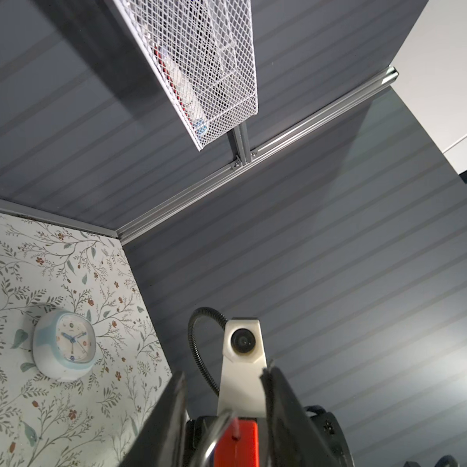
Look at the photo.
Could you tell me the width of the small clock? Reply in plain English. The physical width of the small clock comes out to 98mm.
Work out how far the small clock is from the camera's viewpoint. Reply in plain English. From the viewpoint of this photo, the small clock is 415mm away.
